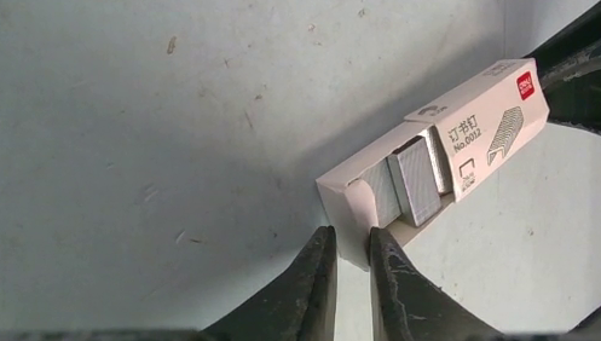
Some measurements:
Q1. Determine the distance from the spot at pixel <178, 254> to the spot at pixel <238, 273>.
Options: 8 mm | 87 mm | 40 mm | 18 mm
A1. 18 mm

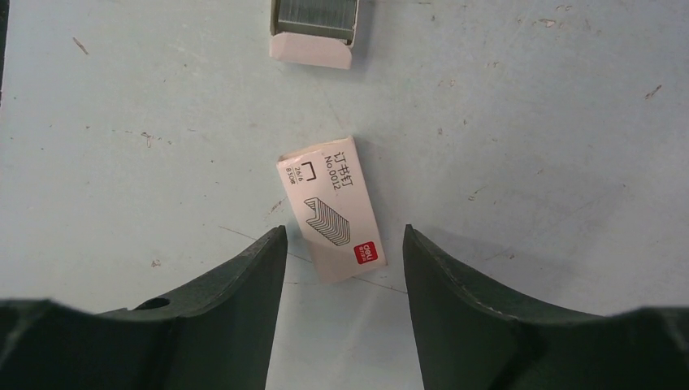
Q2. Determine the distance from the spot at pixel <442, 48> to the spot at pixel <215, 275>.
Options: 243 mm | 114 mm
A2. 114 mm

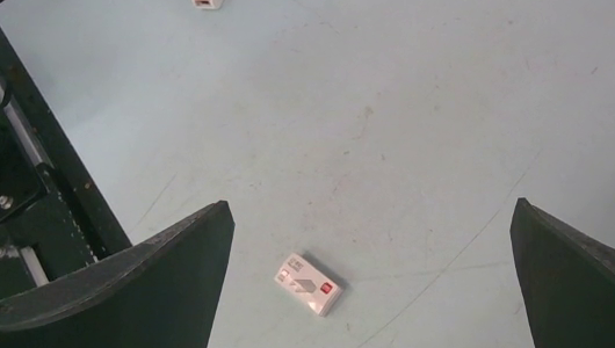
Q3. Determine the distance from the spot at pixel <464, 82> to the spot at pixel <174, 334>.
Options: 198 mm | 130 mm | 300 mm | 455 mm
A3. 455 mm

